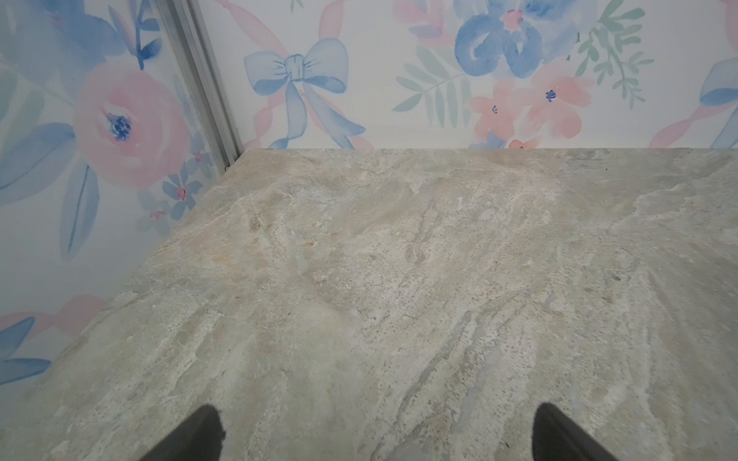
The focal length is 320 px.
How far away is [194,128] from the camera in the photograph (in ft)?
1.43

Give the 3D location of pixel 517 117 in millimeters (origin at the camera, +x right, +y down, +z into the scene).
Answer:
(196, -139, 422)

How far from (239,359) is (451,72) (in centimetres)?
37.8

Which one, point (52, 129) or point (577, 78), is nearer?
point (52, 129)

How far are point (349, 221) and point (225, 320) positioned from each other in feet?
0.47

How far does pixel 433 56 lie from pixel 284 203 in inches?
9.76

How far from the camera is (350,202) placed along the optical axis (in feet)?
1.18

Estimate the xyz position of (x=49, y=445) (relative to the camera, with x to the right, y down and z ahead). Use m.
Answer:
(-0.185, 0.117, 0.190)

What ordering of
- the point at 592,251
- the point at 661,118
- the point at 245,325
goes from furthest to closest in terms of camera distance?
the point at 661,118, the point at 592,251, the point at 245,325

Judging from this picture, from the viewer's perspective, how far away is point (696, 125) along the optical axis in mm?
394

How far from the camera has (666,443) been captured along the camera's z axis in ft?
0.54

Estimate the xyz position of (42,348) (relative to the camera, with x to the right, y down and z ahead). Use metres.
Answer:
(-0.261, 0.088, 0.265)

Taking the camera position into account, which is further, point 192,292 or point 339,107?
point 339,107

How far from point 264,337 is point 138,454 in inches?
3.43

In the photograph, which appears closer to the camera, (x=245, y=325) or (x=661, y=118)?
(x=245, y=325)

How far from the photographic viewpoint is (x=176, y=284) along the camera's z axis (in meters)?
0.28

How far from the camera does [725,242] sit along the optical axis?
26.9 cm

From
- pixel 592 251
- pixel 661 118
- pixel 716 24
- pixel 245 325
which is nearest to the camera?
pixel 245 325

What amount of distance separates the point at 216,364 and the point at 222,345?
0.01 meters

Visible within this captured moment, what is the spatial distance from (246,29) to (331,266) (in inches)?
12.57

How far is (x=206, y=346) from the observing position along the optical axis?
0.765 ft

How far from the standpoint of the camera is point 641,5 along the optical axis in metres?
0.34

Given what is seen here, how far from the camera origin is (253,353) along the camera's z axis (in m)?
0.23
